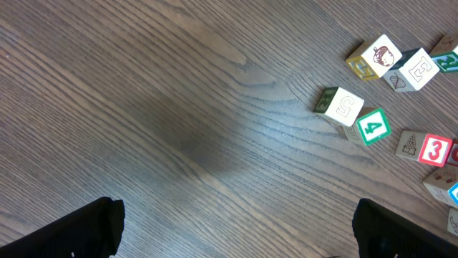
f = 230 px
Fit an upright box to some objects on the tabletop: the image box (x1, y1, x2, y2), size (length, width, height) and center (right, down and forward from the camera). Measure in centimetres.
wooden alphabet block: [346, 34, 402, 80]; [3.6, 3.4, 3.1]; [14.3, -7.2, 23.6] cm
wooden alphabet block: [313, 87, 364, 126]; [3.5, 3.2, 3.1]; [10.9, -2.3, 24.0] cm
wooden alphabet block: [396, 130, 452, 167]; [3.4, 3.0, 3.1]; [20.8, 2.0, 25.0] cm

